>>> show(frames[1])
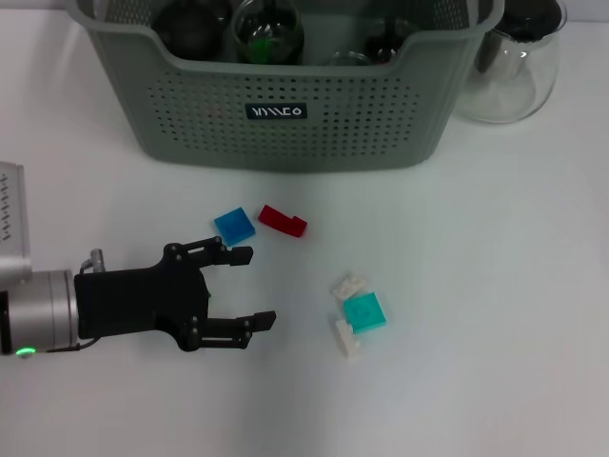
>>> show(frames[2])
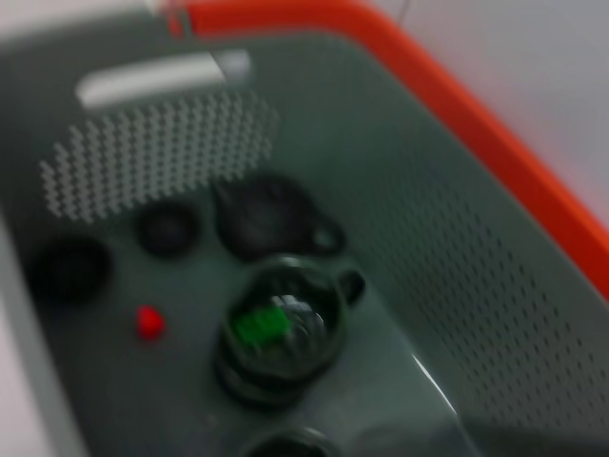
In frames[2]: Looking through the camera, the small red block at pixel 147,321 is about 398 mm away.
